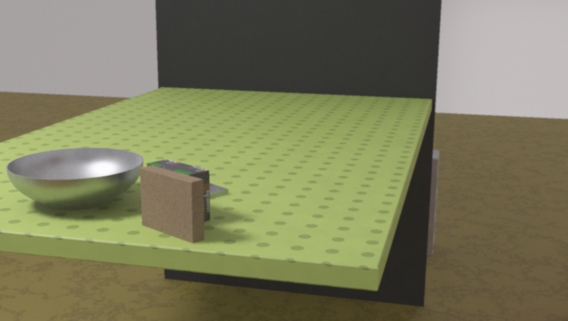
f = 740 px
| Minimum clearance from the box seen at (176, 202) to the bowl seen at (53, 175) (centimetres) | 5.7 |
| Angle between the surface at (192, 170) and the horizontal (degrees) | 2 |
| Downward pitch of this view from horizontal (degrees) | 14 |
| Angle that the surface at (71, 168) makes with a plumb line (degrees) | 41 |
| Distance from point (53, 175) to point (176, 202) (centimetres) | 30.4 |
